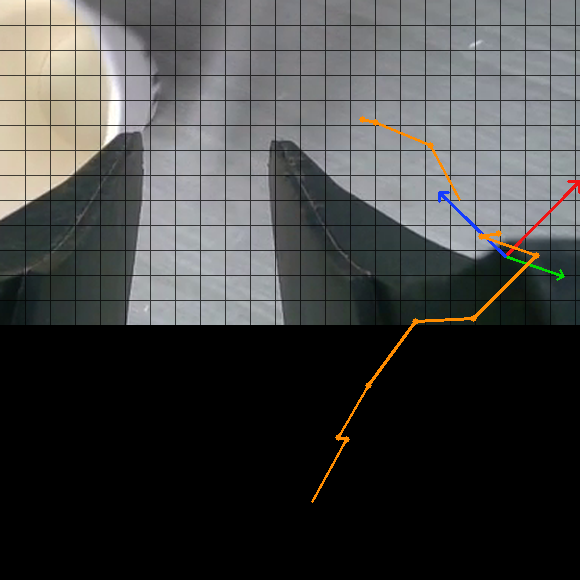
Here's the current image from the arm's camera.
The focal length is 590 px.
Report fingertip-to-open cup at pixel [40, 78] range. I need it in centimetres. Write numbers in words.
seventeen centimetres
